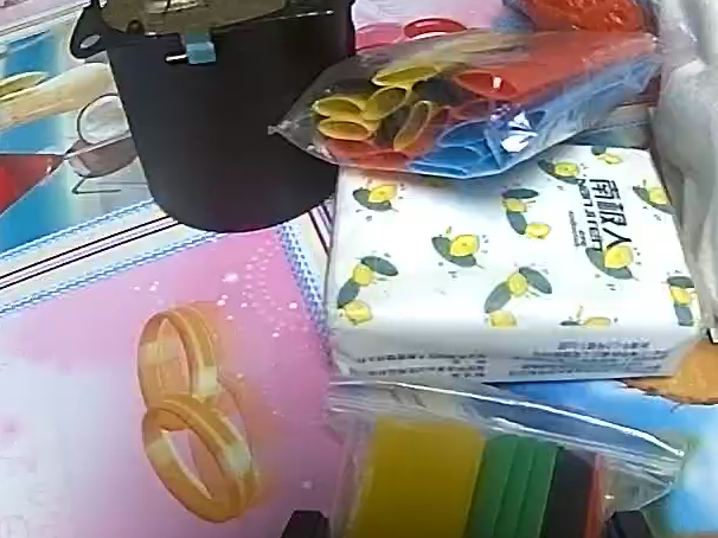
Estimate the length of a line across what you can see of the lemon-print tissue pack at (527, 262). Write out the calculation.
True size ≈ 7.2 cm
Edges: (328, 269), (682, 257)
Size in the image = sqrt((682 - 328)^2 + (269 - 257)^2) = 354 px
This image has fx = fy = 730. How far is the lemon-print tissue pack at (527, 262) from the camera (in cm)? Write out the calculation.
Distance from the camera = focal length * true size / size in the image = 730 * 7.2 / 354 = 14.8 cm
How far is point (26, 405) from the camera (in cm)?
14.3
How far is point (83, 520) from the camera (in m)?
0.13
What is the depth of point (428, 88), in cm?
13.2
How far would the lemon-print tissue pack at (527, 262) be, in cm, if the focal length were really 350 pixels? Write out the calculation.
Distance from the camera = focal length * true size / size in the image = 350 * 7.2 / 354 = 7.1 cm
